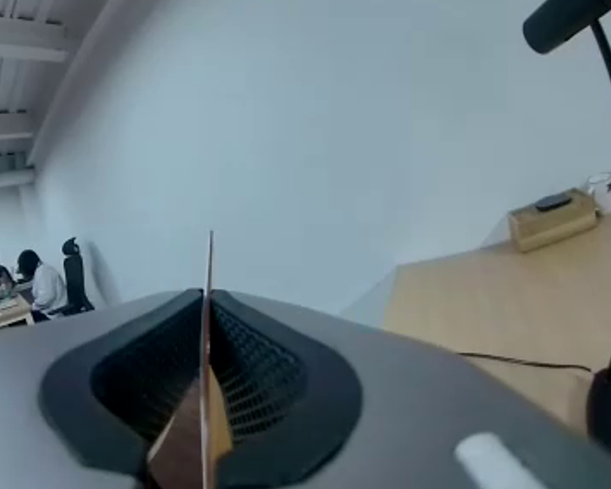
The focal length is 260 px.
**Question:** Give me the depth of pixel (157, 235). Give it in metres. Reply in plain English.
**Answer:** Somewhere near 1.39 metres.

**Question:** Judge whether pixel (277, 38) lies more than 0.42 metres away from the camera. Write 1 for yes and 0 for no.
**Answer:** 1

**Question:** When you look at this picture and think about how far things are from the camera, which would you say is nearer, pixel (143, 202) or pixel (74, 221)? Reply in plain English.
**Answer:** The nearer one is pixel (143, 202).

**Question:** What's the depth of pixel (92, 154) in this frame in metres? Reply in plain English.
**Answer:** That's 1.45 metres.

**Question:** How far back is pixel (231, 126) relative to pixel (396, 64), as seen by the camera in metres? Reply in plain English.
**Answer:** Looks like 0.27 metres.

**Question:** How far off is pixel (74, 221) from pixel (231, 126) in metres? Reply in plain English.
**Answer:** Roughly 2.25 metres.

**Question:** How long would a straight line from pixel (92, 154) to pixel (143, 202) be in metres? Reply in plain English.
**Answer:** I get 0.77 metres.

